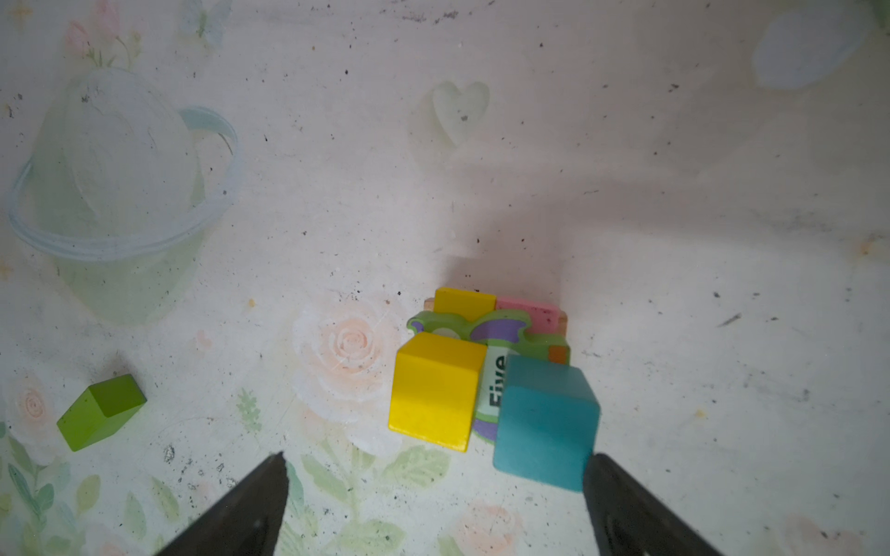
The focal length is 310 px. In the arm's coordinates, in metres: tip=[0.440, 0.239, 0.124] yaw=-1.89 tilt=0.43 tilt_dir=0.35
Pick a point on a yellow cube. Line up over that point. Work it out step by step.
Yellow cube: at (437, 362)
Where the gripper would land: (446, 439)
Gap right in the picture ≈ -0.003 m
Gap up in the picture ≈ 0.026 m
Picture right, in the arm's axes = (cos(yaw), sin(yaw)) = (cos(-1.89), sin(-1.89)) = (-0.314, -0.949)
Picture up, in the arm's axes = (-sin(yaw), cos(yaw)) = (0.949, -0.314)
Move = gap right × picture right + gap up × picture up = -0.003 × (-0.314, -0.949) + 0.026 × (0.949, -0.314) = (0.026, -0.005) m
Goal = tip + move = (0.440, 0.239) + (0.026, -0.005) = (0.466, 0.234) m
Distance to move = √(0.026² + (-0.005)²) = 0.026 m
Lined up already (within 0.02 m)? 0.026 ≥ 0.02, so no
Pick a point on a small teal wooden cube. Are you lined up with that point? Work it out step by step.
Small teal wooden cube: at (548, 423)
Where the gripper would land: (446, 439)
Gap right in the picture ≈ 0.034 m
Gap up in the picture ≈ 0.010 m
Picture right, in the arm's axes = (cos(yaw), sin(yaw)) = (cos(-1.89), sin(-1.89)) = (-0.314, -0.949)
Picture up, in the arm's axes = (-sin(yaw), cos(yaw)) = (0.949, -0.314)
Move = gap right × picture right + gap up × picture up = 0.034 × (-0.314, -0.949) + 0.010 × (0.949, -0.314) = (-0.001, -0.035) m
Goal = tip + move = (0.440, 0.239) + (-0.001, -0.035) = (0.439, 0.204) m
Distance to move = √((-0.001)² + (-0.035)²) = 0.035 m
Lined up (within 0.02 m)? 0.035 ≥ 0.02, so no
